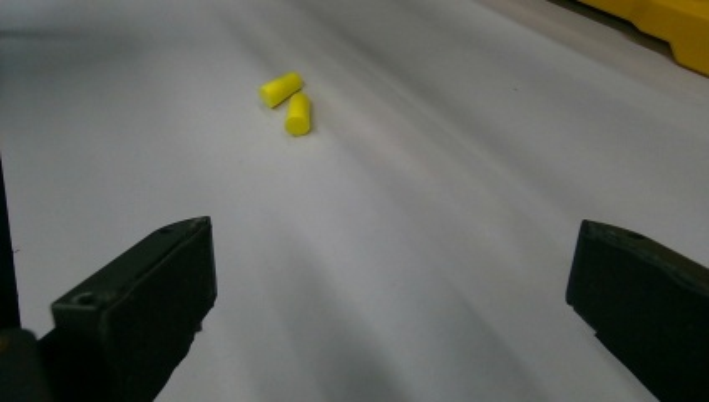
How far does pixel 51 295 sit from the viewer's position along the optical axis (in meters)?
0.152

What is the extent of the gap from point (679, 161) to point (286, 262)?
16.8 cm

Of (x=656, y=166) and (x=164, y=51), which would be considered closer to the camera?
(x=656, y=166)

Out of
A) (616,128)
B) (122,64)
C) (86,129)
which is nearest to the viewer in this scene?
(616,128)

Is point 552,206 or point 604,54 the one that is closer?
point 552,206

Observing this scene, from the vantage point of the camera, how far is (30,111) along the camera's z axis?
23.3 centimetres

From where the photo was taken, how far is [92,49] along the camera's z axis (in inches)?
10.62

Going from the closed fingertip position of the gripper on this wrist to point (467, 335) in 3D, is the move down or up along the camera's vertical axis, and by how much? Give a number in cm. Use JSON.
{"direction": "down", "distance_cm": 3.9}

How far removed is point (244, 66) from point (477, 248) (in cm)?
18.2

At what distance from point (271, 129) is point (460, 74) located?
0.108 metres

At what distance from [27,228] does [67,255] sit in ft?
0.110

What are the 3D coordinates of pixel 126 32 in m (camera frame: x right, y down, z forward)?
(-0.176, -0.130, 0.279)

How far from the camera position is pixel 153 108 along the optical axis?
219 mm

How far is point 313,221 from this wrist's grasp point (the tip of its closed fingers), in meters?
0.052

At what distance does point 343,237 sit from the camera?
0.151m

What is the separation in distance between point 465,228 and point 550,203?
0.037 m

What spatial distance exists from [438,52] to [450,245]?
127 millimetres

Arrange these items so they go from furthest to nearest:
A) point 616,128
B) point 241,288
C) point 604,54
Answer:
point 604,54 → point 616,128 → point 241,288

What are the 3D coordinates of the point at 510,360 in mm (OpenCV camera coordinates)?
(50, 51, 116)

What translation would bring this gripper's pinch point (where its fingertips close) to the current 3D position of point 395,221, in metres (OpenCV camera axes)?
(0.008, 0.002, 0.039)

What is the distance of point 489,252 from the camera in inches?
5.45

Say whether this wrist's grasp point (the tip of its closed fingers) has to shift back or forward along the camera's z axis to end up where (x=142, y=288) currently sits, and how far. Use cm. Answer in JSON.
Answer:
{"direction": "back", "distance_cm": 5.3}

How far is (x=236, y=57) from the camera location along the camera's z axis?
23.8cm

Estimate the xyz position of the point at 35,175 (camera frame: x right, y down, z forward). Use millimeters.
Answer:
(-174, -14, 197)

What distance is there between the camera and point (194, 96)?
0.722 feet

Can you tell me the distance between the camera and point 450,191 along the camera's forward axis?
0.157m

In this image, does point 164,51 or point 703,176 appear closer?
point 703,176
